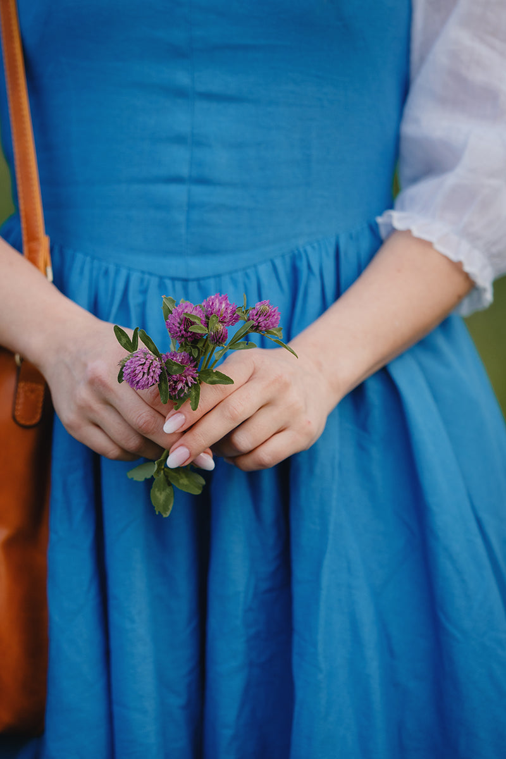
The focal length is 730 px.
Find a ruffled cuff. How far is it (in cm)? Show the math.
Location: (449, 250)
Edge pixels: (390, 209), (491, 293)
Apparent span = sqrt((491 - 390)^2 + (293 - 209)^2) = 131 px
Real span: about 11.4 cm
Distance from the camera = focal length * real span / apparent span = 730 * 11.4 / 131 = 63.5 cm
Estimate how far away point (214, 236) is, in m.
0.626
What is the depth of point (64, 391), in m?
0.537
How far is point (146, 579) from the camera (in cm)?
58.9
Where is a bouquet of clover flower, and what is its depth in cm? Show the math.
Location: (190, 369)
Edge pixels: (152, 502), (220, 295)
Apparent span = sqrt((220 - 152)^2 + (502 - 295)^2) = 218 px
Real span: about 13.6 cm
Distance from the camera = focal length * real span / apparent span = 730 * 13.6 / 218 = 45.5 cm
